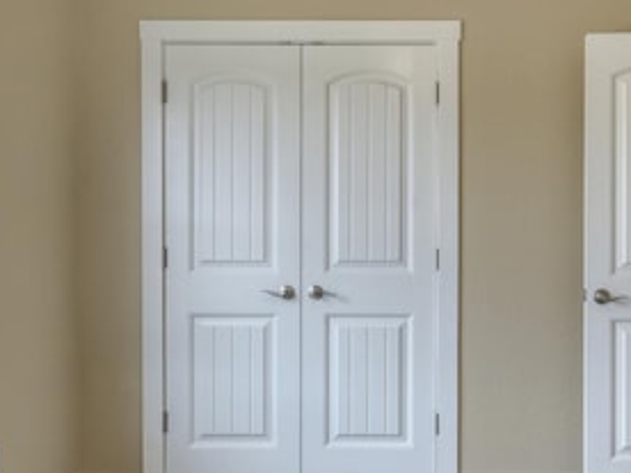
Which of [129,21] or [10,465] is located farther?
[129,21]

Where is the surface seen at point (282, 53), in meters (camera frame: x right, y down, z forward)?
(-0.12, -0.79, 2.70)

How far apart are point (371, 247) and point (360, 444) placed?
87 centimetres

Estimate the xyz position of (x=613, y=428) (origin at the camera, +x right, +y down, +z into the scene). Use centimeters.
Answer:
(125, 80, 234)

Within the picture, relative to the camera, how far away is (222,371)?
2.72m

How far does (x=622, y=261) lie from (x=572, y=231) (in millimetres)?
252

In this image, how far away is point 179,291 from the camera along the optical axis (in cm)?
274

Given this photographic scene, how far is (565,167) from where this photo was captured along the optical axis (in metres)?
2.52

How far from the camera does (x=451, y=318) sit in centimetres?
255

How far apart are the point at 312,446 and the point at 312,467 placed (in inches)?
3.5

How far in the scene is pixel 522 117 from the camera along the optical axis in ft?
8.37

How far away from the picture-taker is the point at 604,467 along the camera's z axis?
92.0 inches

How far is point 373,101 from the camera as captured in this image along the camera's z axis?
8.66ft

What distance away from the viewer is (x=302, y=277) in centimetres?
266

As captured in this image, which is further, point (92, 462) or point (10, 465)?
point (92, 462)

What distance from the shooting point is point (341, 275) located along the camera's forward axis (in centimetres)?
264

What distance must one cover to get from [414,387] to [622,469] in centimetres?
93

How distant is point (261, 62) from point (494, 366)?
167cm

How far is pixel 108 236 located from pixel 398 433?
154 cm

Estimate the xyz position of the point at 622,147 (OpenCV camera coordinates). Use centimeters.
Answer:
(127, -37, 235)
